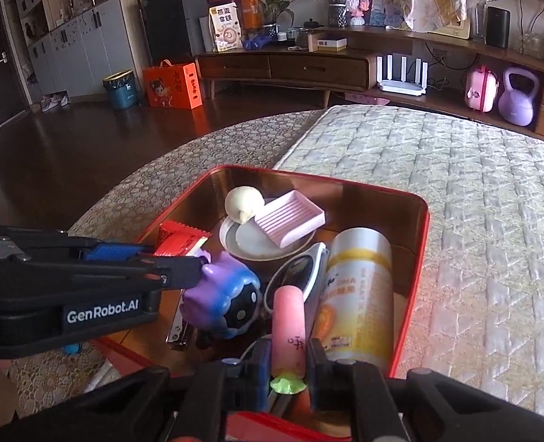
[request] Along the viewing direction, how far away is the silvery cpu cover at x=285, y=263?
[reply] not in view
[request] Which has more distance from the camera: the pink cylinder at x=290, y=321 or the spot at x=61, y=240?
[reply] the spot at x=61, y=240
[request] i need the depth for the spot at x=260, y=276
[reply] approx. 0.242 meters
